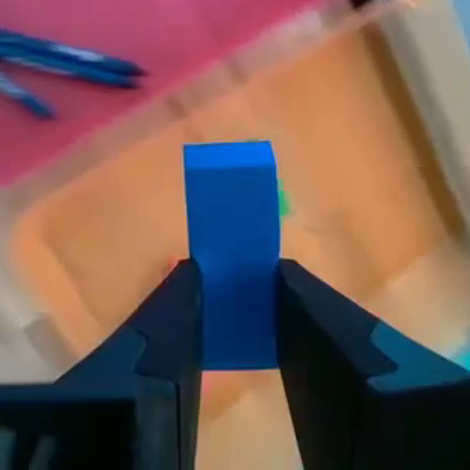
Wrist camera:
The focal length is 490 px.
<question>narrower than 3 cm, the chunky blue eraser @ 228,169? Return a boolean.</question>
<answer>True</answer>
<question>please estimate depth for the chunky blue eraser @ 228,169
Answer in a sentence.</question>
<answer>The camera is 9.9 cm from the chunky blue eraser @ 228,169.</answer>
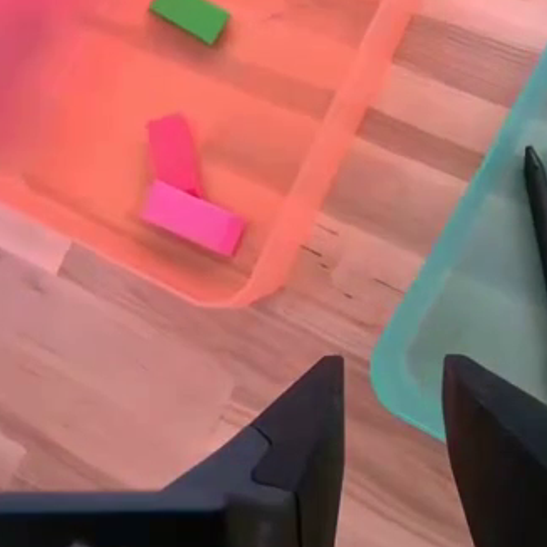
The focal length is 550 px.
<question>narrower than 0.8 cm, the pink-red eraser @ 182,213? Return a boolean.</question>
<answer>False</answer>
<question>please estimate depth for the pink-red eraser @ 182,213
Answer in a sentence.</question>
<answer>The camera is 27.8 cm from the pink-red eraser @ 182,213.</answer>
